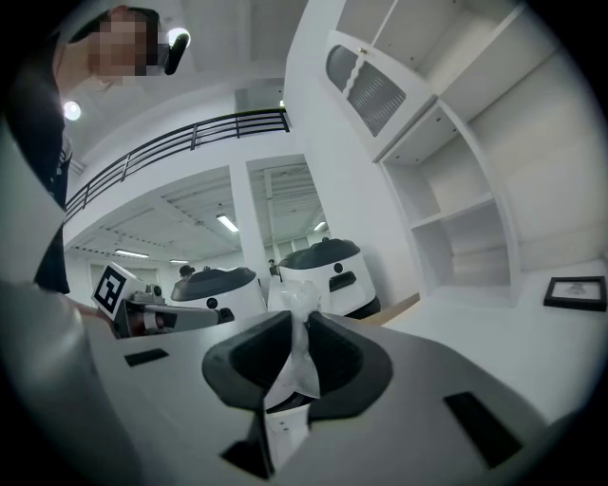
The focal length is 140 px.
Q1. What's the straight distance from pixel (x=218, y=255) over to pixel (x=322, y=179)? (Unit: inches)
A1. 200.1 inches

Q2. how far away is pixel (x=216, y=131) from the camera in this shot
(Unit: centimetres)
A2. 188.7 centimetres

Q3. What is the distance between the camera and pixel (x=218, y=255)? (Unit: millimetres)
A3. 5018 millimetres

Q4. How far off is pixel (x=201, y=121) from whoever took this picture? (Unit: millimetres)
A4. 1826 millimetres

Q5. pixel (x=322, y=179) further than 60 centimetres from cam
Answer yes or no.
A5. Yes

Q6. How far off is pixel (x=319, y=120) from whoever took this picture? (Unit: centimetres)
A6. 115.3 centimetres

